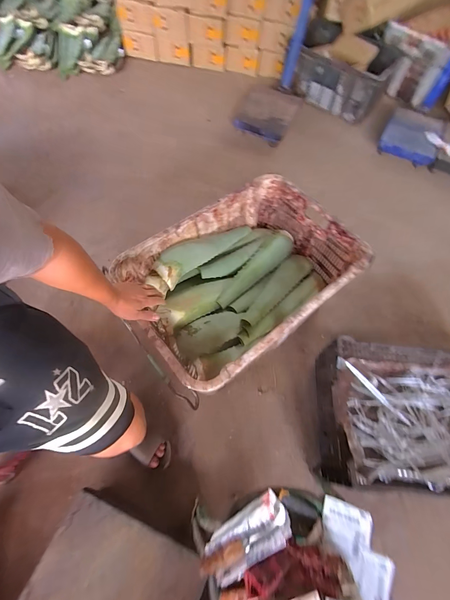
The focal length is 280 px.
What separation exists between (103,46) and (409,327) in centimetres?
263.1

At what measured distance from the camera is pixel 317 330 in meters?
1.117

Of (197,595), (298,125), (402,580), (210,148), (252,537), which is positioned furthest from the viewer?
(298,125)

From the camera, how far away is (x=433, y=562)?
2.684ft

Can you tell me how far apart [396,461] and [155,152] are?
1.753 m

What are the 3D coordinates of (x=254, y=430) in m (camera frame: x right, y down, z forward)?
(0.102, 0.451, 0.977)

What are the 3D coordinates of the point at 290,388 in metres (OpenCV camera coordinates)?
(0.243, 0.328, 1.045)

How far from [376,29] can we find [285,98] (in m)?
0.813

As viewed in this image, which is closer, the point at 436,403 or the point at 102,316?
the point at 436,403

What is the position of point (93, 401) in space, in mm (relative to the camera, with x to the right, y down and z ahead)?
(-228, 175, 490)

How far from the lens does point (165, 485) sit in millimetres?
878

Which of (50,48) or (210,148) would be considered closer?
(210,148)

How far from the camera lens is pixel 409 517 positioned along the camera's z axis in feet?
2.799

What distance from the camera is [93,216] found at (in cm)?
138.7

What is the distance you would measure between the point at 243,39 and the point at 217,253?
72.85 inches

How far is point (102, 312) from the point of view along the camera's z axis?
44.58 inches

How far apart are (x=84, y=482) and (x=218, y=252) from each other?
2.786ft

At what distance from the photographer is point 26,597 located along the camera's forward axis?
0.686 meters

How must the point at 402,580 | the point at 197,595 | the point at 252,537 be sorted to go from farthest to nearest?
the point at 402,580, the point at 197,595, the point at 252,537

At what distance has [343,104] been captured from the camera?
1872mm

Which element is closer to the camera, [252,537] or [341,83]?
[252,537]

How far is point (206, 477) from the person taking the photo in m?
0.879

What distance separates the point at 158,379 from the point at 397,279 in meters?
1.091
